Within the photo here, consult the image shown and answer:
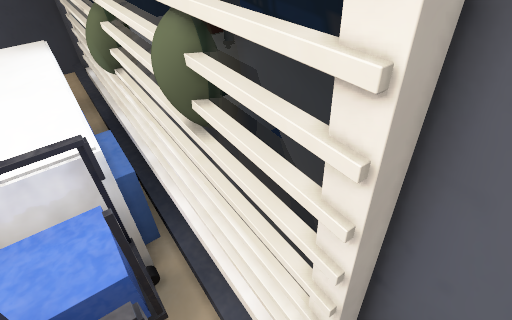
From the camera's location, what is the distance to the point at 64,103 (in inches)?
61.36

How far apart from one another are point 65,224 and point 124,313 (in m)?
0.740

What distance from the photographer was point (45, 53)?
2184 mm

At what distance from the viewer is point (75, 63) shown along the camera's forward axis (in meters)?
4.120

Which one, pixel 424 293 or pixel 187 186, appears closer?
pixel 424 293

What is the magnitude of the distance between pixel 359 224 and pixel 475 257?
5.05 inches

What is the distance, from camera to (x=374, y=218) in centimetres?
36.2

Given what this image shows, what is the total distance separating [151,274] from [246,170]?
1290 mm

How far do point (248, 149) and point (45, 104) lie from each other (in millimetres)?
1520

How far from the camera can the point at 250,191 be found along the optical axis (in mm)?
567

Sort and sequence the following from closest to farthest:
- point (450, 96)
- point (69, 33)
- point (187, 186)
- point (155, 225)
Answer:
point (450, 96) < point (187, 186) < point (155, 225) < point (69, 33)

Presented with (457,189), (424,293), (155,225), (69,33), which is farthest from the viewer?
(69,33)

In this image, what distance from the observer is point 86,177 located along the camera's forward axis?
1.272 metres

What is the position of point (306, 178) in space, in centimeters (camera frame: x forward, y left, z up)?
(43.6, -7.2, -2.6)

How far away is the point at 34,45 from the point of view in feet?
7.693

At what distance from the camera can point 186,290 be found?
1650mm

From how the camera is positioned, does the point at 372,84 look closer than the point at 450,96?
Yes

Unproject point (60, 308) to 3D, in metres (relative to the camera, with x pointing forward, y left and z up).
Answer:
(0.907, 0.577, -0.438)

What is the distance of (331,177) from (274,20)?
19.4cm

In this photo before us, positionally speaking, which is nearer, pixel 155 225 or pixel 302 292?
pixel 302 292

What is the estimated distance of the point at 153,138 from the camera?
4.119ft

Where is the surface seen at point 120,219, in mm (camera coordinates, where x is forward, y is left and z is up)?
(1345, 592, -260)

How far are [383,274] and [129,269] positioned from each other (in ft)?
3.193
